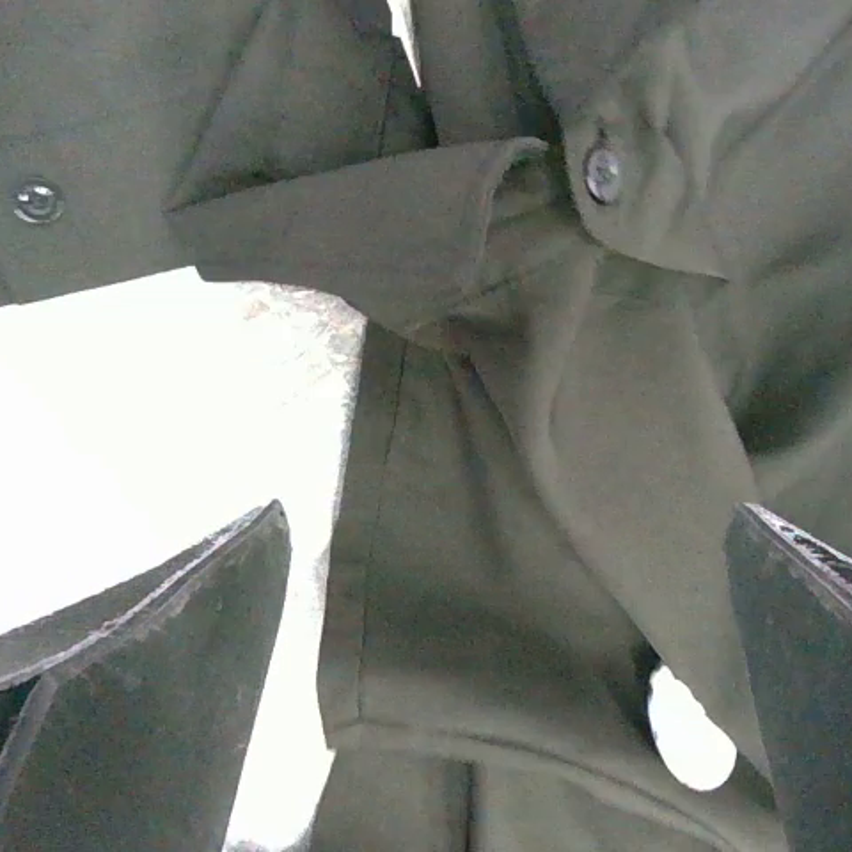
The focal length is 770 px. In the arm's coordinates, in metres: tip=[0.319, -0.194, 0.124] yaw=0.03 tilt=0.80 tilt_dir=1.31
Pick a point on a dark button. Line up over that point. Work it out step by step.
Dark button: pixel (36, 196)
Where the gripper would land: (423, 450)
Error right in the image: about -0.107 m
Error up in the image: about 0.077 m
Image right, in the arm's axes = (cos(yaw), sin(yaw)) = (cos(0.03), sin(0.03)) = (1.000, 0.030)
Image up, in the arm's axes = (-sin(yaw), cos(yaw)) = (-0.030, 1.000)
Move = error right * image right + error up * image up = -0.107 * (1.000, 0.030) + 0.077 * (-0.030, 1.000) = (-0.109, 0.074) m
New position = tip + move = (0.319, -0.194) + (-0.109, 0.074) = (0.210, -0.120) m
Length of the move = sqrt((-0.109)^2 + 0.074^2) = 0.132 m
Lined up already (within 0.02 m)? 0.132 >= 0.02, so no
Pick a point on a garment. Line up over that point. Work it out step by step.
Garment: pixel (668, 231)
Where the gripper would land: (423, 450)
Error right in the image: about 0.070 m
Error up in the image: about 0.066 m
Image right, in the arm's axes = (cos(yaw), sin(yaw)) = (cos(0.03), sin(0.03)) = (1.000, 0.030)
Image up, in the arm's axes = (-sin(yaw), cos(yaw)) = (-0.030, 1.000)
Move = error right * image right + error up * image up = 0.070 * (1.000, 0.030) + 0.066 * (-0.030, 1.000) = (0.068, 0.068) m
New position = tip + move = (0.319, -0.194) + (0.068, 0.068) = (0.387, -0.126) m
Length of the move = sqrt(0.068^2 + 0.068^2) = 0.096 m
Lined up already (within 0.02 m)? 0.096 >= 0.02, so no
